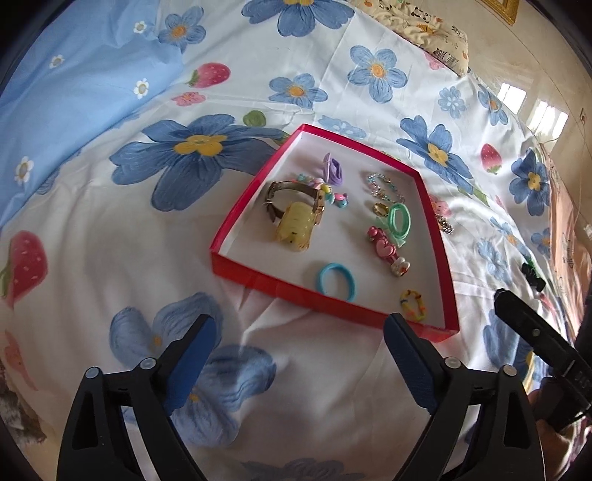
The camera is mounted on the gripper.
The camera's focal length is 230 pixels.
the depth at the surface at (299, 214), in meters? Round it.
0.18 m
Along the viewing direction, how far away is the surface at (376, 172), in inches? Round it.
13 in
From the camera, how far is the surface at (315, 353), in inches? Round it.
5 in
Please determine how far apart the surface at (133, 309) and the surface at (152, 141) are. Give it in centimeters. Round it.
28 cm
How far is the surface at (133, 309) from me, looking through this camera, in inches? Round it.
6 in
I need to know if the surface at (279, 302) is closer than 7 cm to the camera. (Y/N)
N
